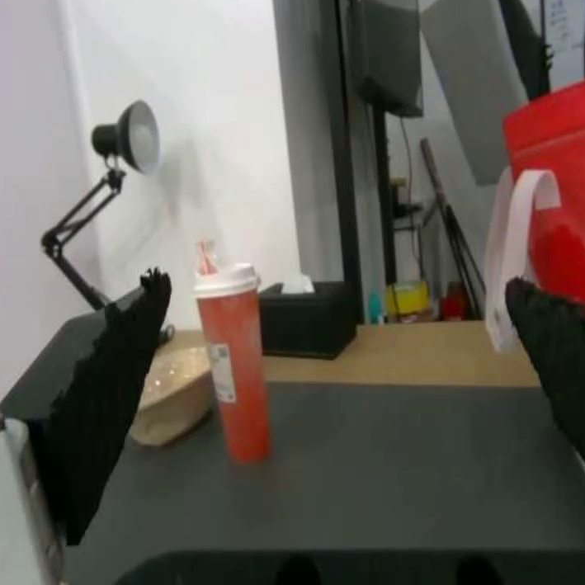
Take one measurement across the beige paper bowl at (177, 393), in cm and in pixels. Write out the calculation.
True size ≈ 16.5 cm
Edges: (163, 444), (191, 348)
Size in the image = √((191 − 163)² + (444 − 348)²) = 100 px
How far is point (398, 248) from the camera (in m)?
1.955
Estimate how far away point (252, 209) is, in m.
1.035
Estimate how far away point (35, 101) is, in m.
1.167
